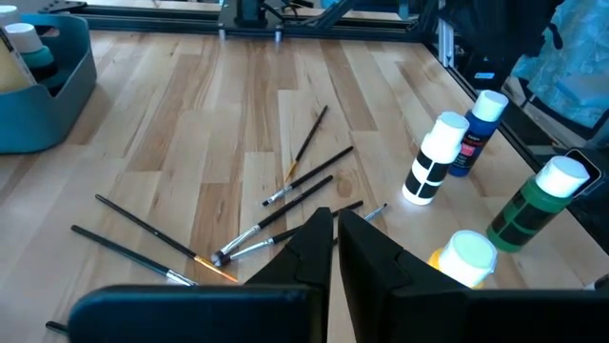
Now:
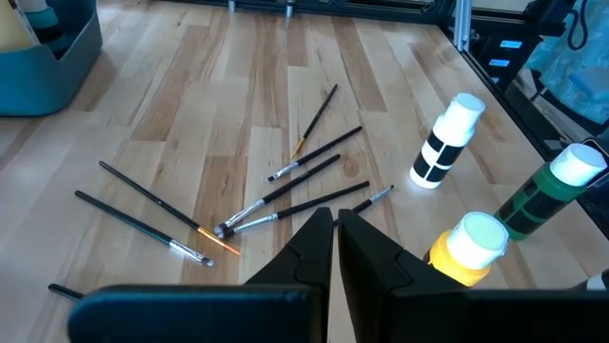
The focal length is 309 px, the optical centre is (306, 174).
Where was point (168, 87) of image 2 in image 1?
[162, 116]
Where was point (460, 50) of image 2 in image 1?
[445, 66]
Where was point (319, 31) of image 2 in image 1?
[308, 55]
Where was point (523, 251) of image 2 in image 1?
[518, 262]
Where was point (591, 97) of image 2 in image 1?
[578, 103]
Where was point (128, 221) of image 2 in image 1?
[125, 253]
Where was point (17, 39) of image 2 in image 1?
[14, 80]
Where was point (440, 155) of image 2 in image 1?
[429, 172]
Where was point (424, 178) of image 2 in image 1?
[416, 195]
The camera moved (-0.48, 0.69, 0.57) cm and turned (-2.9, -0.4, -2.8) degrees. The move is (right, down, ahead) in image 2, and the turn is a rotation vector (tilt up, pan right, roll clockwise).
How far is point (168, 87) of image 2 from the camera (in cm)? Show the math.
Match in image 1: (162, 116)
Lens distortion: small
Corrected for the turn = (162, 116) rotated by (2.9, 0.4, 2.8) degrees = (166, 93)
Parallax in y = 93 - 87 = 6 px, too small to triangulate
Depth ≈ 39.1 cm
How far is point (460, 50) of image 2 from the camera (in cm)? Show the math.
Match in image 1: (445, 66)
Lens distortion: small
Corrected for the turn = (445, 66) rotated by (2.9, 0.4, 2.8) degrees = (456, 55)
Parallax in y = 55 - 50 = 5 px, too small to triangulate
Depth ≈ 56.3 cm
